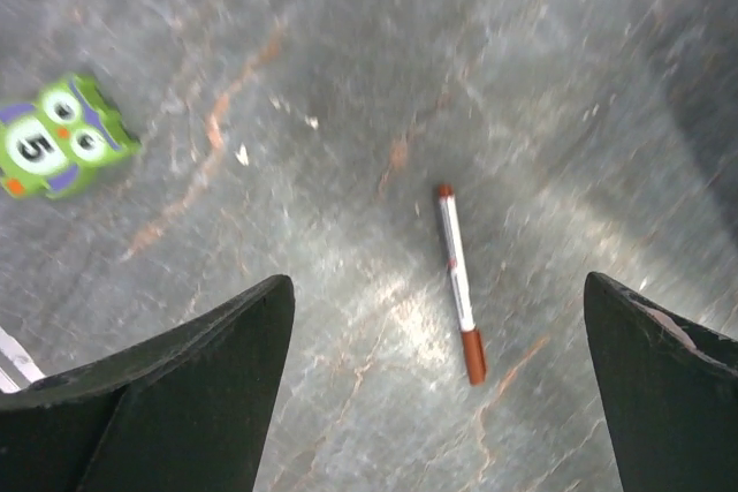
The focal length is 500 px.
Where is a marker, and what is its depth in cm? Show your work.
Position in the image: (473, 353)
Edges: (441, 184), (480, 382)
Size in pixels = √((480 - 441)² + (382 - 184)²) = 202 px
True size ≈ 14.3 cm
Distance from the camera = focal length · true size / size in pixels = 500 · 14.3 / 202 = 35.4 cm
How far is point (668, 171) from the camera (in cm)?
34.9
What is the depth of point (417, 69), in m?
0.312
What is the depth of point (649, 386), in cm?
10.2
